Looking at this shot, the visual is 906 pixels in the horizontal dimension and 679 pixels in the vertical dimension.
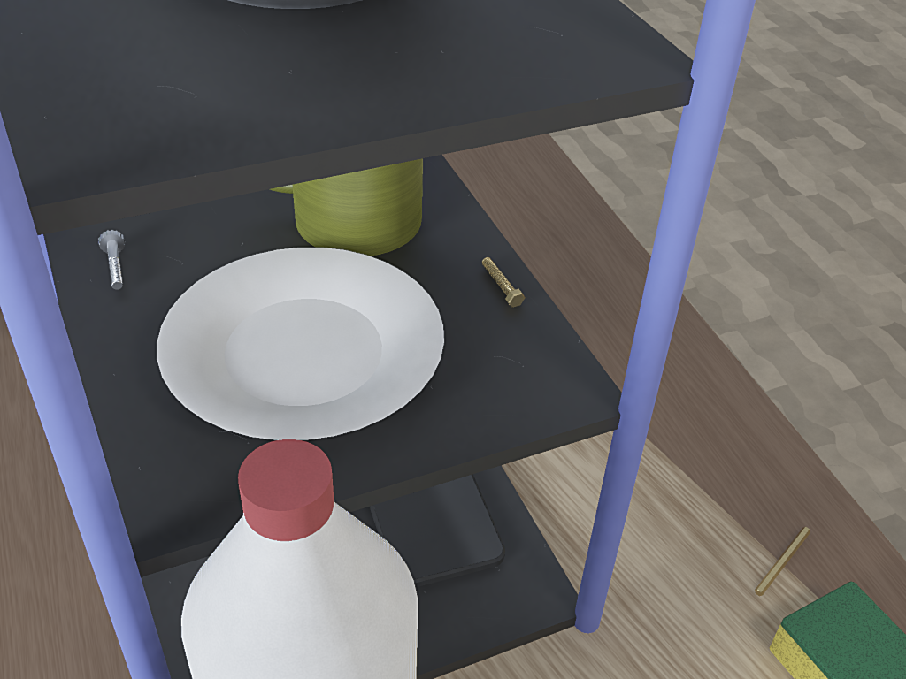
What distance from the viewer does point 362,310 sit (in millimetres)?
553

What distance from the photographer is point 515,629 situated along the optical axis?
626 mm

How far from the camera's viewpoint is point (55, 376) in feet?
1.12

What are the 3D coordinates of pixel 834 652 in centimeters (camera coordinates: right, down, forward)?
(22.6, 18.5, 59.6)

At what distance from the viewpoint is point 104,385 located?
0.51 meters

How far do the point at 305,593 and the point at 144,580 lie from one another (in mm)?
347

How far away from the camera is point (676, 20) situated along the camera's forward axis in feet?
9.20

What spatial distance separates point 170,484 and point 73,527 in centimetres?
25.9

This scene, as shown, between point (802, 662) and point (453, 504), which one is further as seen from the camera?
point (453, 504)

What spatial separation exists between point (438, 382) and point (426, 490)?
0.19 m

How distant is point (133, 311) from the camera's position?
1.812 feet

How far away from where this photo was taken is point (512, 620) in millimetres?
631

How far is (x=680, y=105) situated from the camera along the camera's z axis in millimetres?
388

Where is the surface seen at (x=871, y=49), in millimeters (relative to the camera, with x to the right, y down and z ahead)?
(1128, -780, 2715)

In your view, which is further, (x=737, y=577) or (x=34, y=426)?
(x=34, y=426)

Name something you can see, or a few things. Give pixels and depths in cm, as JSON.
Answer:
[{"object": "bolt", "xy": [502, 282], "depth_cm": 57.1}]

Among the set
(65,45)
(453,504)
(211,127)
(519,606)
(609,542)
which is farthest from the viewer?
(453,504)

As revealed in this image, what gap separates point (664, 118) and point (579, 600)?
1.96 metres
